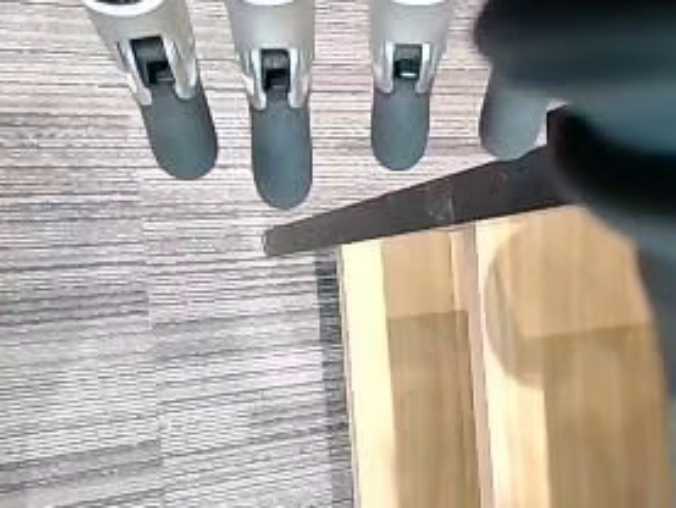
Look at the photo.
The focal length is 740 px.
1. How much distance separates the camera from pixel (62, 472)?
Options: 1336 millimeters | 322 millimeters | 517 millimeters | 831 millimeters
517 millimeters
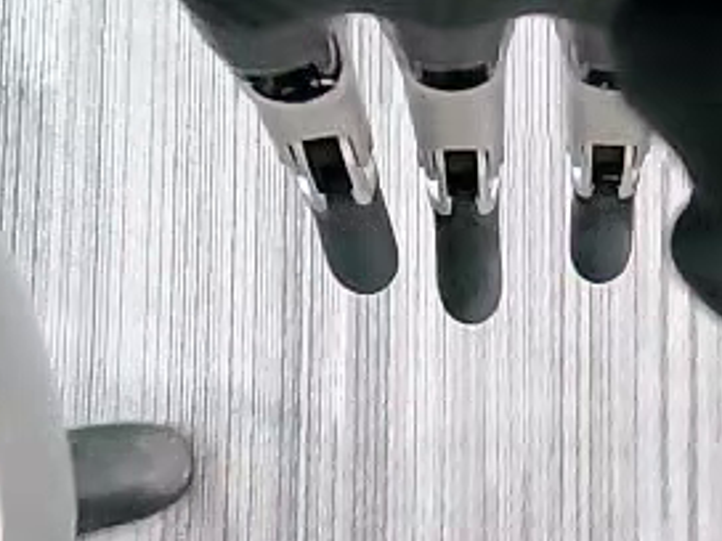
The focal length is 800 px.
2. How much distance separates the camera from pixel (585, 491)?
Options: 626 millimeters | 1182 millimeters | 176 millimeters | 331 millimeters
626 millimeters
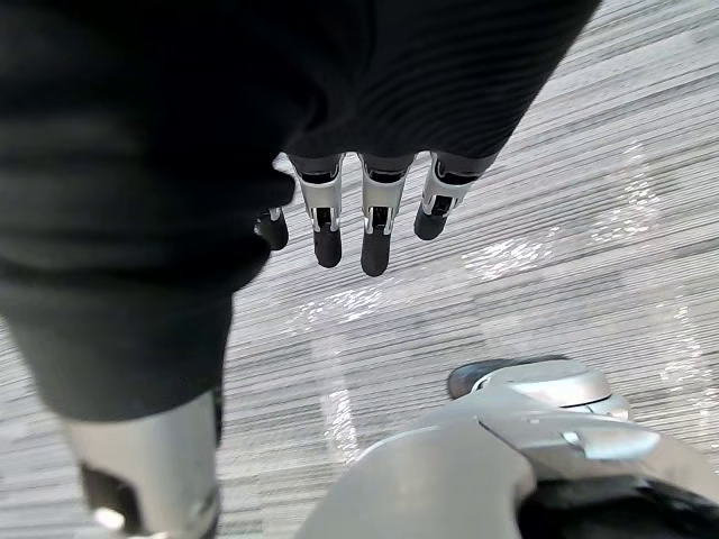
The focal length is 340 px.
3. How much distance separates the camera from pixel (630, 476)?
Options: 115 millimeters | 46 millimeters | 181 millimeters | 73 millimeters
73 millimeters
